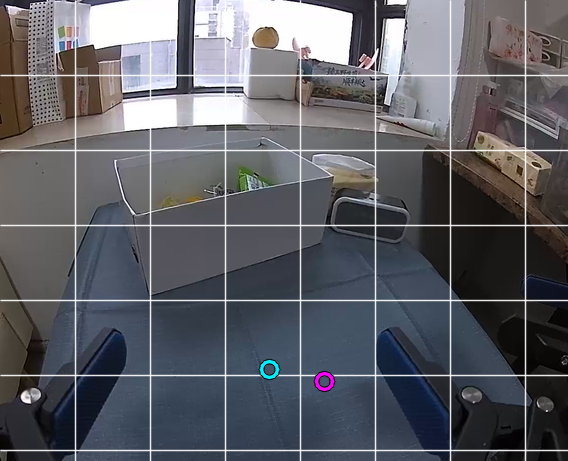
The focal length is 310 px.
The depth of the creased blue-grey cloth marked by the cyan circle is 12 inches.
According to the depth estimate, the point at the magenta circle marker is 11 inches from the camera.
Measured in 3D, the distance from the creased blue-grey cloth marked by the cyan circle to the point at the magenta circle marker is 2 inches.
